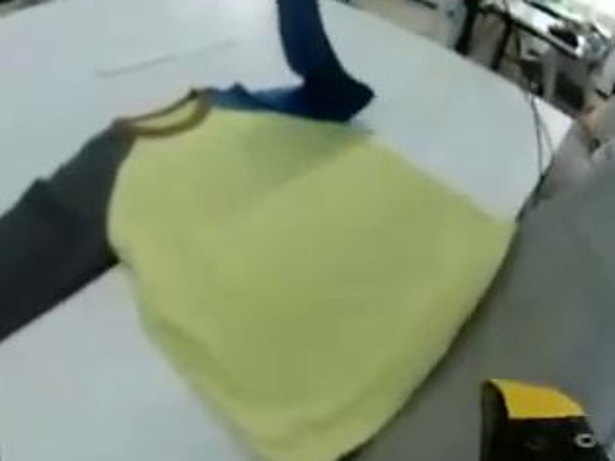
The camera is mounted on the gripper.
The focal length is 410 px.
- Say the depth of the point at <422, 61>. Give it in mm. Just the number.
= 798
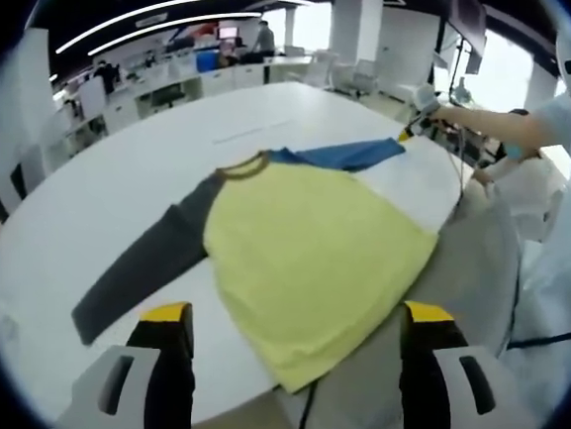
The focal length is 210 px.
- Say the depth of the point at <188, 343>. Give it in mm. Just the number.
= 81
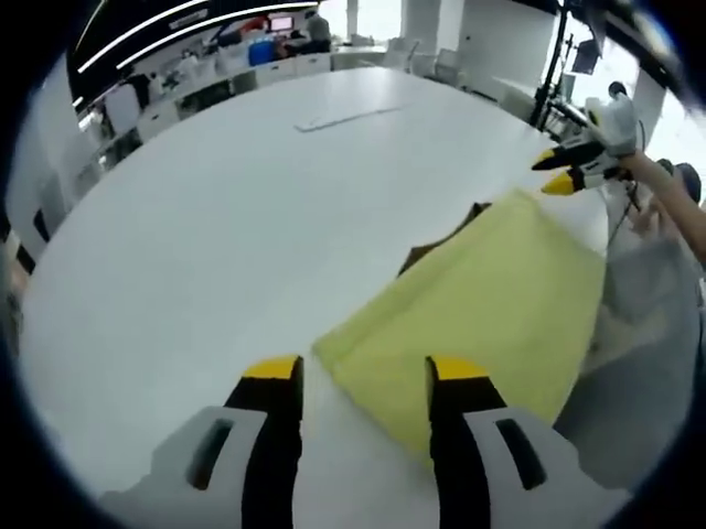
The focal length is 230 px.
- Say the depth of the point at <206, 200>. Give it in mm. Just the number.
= 288
